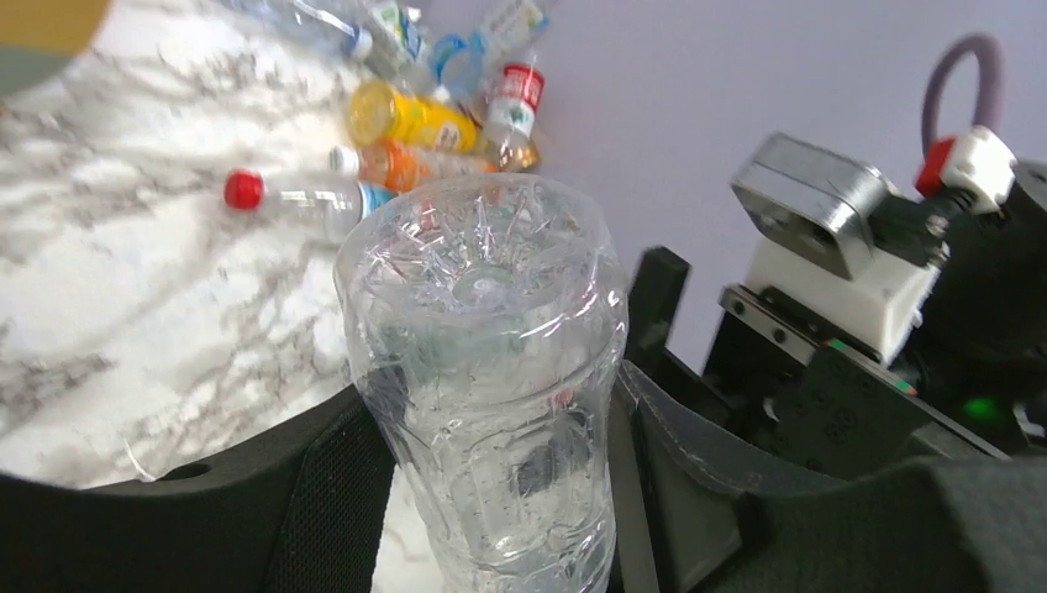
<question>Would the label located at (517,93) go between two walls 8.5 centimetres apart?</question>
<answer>Yes</answer>
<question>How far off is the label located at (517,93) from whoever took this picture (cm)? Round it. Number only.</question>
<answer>71</answer>
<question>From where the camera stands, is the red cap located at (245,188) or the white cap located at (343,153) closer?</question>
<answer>red cap</answer>
